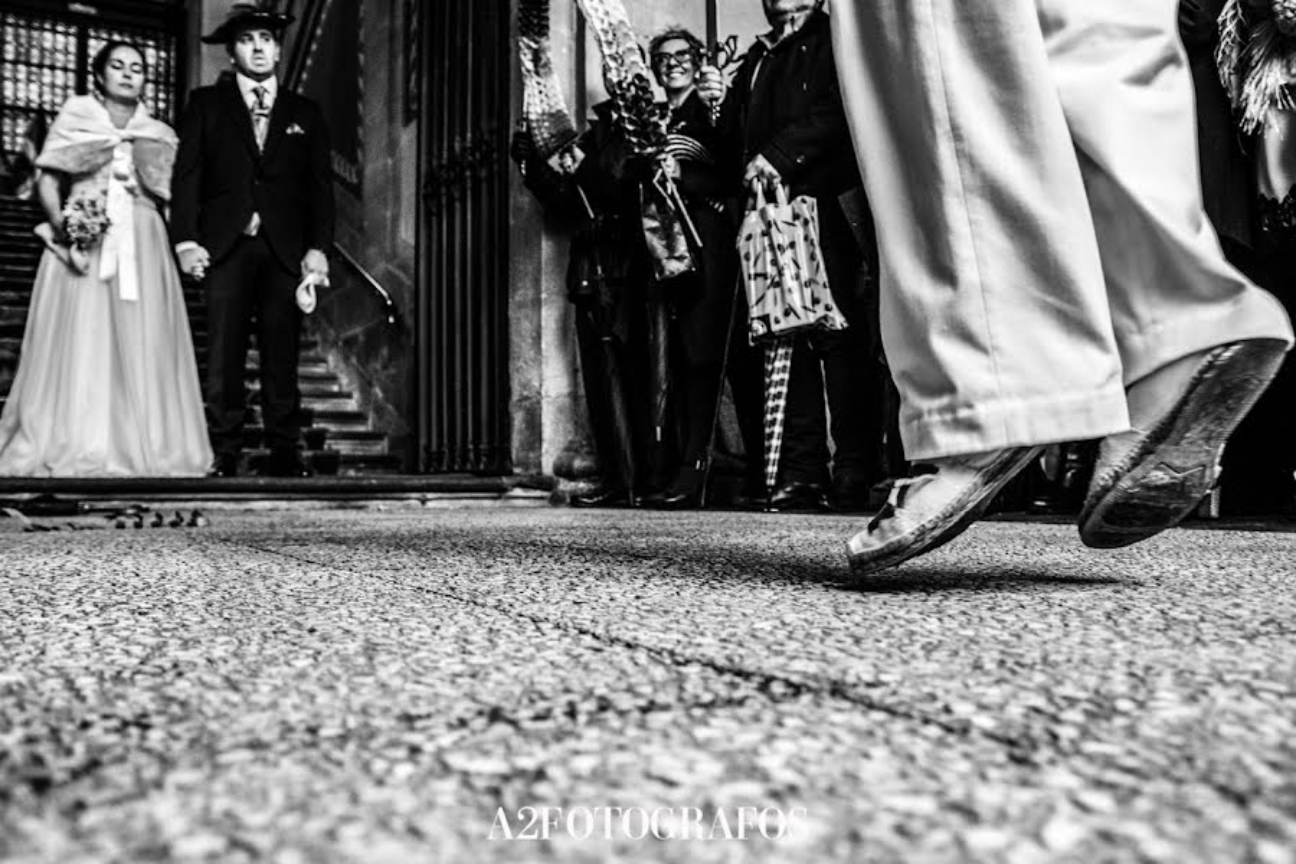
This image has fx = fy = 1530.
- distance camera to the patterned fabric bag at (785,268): 14.9 feet.
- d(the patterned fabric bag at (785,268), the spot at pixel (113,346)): 9.9 feet.
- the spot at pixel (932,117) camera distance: 8.4 feet.
